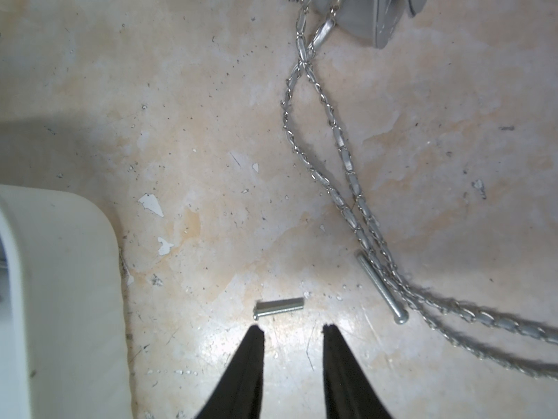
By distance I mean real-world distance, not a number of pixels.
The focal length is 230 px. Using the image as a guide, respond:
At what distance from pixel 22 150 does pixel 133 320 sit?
0.15 meters

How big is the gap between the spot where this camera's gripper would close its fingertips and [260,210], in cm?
7.5

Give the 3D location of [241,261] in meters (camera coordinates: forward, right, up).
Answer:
(0.153, -0.025, -0.032)

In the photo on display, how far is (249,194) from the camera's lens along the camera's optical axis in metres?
0.15

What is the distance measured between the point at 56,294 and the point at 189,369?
0.300ft

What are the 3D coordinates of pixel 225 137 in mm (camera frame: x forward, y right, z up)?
(152, -35, 44)

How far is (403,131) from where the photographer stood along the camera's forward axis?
0.14 metres

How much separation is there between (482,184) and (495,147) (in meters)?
0.02

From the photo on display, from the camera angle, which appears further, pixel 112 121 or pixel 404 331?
pixel 112 121

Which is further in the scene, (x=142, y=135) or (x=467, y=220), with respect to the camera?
(x=142, y=135)

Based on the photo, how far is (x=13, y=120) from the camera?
17.6 centimetres

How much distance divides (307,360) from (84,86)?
23.3cm

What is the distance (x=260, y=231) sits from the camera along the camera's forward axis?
151 millimetres

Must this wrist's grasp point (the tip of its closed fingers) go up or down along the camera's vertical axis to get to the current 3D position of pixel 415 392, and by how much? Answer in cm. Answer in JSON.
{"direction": "down", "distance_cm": 5.1}

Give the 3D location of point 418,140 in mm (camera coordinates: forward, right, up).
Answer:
(136, 81, 37)

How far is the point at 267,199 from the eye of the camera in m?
0.15

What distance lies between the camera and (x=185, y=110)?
0.16 metres

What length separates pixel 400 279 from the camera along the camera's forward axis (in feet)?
0.45

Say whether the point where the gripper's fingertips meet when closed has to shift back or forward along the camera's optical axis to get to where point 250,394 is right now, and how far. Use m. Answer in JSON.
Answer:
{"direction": "back", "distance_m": 0.026}

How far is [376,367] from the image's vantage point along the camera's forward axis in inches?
5.60

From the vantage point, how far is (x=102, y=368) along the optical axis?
0.14m

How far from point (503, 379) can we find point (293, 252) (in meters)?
0.13

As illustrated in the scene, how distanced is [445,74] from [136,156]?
7.83 inches

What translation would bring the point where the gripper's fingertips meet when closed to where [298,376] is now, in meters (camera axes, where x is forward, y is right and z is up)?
(0.054, 0.012, -0.049)
